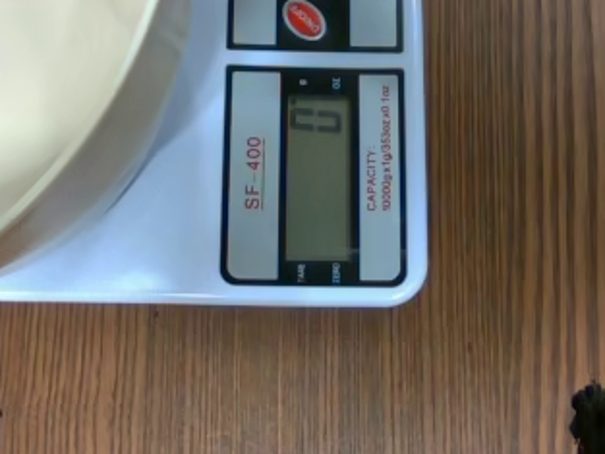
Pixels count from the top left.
In this image, the depth of the point at column 460, row 265 is roughly 0.205 m.
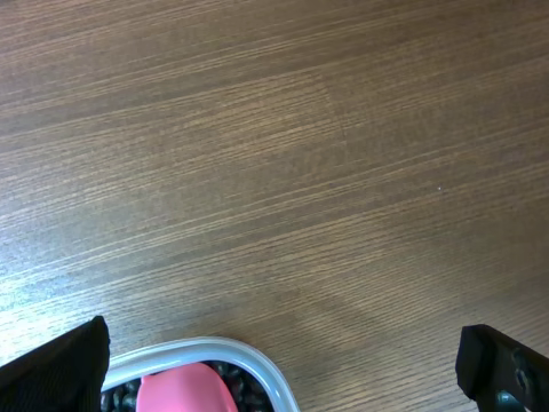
In this image, the depth of the point at column 90, row 26 is roughly 0.300 m.
